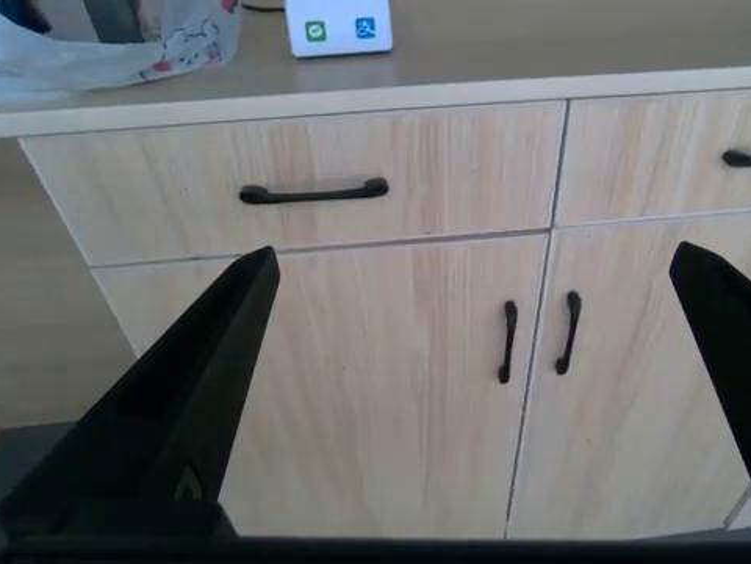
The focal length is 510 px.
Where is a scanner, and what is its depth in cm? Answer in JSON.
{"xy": [338, 25], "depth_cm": 45.4}
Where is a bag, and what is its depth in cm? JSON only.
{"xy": [83, 57], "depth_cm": 36.5}
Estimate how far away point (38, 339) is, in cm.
110.0
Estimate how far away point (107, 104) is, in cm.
39.7
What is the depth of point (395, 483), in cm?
80.0
